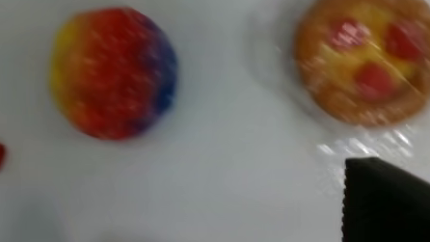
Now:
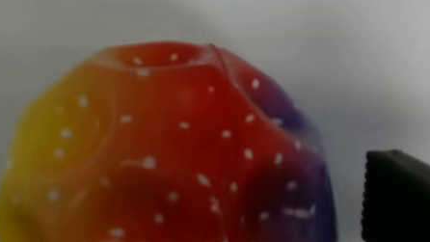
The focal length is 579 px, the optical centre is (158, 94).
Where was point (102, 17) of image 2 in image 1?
[113, 1]
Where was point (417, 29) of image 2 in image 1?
out of view
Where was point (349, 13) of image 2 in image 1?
out of view
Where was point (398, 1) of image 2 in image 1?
out of view
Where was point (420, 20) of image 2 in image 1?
out of view
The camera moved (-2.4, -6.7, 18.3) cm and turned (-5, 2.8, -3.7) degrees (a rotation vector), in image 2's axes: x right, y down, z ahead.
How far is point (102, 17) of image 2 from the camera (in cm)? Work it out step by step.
Same point in image 1: (113, 1)
Lens distortion: small
Without the rotation = (113, 1) rotated by (5, -2.8, 3.7) degrees = (91, -56)
Parallax in y = -56 − 17 = -73 px
Pixels from centre = -56 − 94 = -150 px
Depth = (focal length × move down − pixels from centre × move ahead) ÷ parallax = (579 × (-6.7) − (-150) × 18.3) ÷ (-73) = (-3879.3 − (-2745)) ÷ (-73) = -1134.3 ÷ (-73) = 15.5 cm
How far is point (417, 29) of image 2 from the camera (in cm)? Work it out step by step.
Same point in image 1: out of view, so can't triangulate
Depth by eye ≈ 14.5 cm
